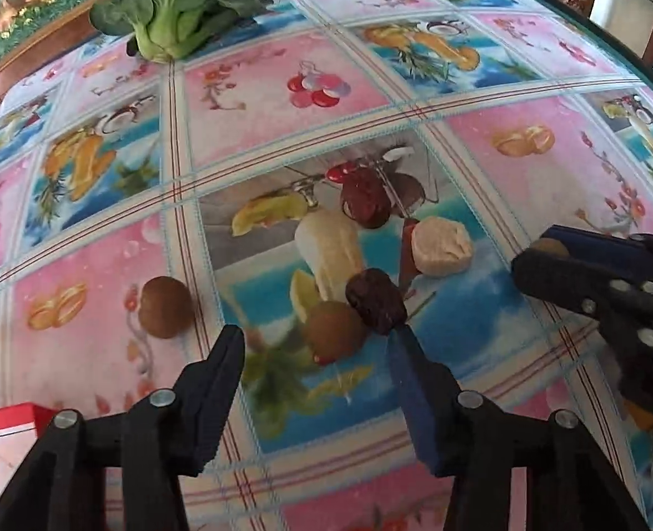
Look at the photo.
Between the bok choy at [167, 13] and the surface at [370, 275], the one more in the foreground is the surface at [370, 275].
Looking through the camera, the dark red date at [377, 307] is about 12.0 cm away.
The camera's distance to the redder date at [366, 202] comes out to 14.1 cm.
The segment joining the redder date at [366, 202] and the dark red date at [377, 307] has a length of 4.7 cm.
The camera is separated from the surface at [524, 45] by 22.6 cm.
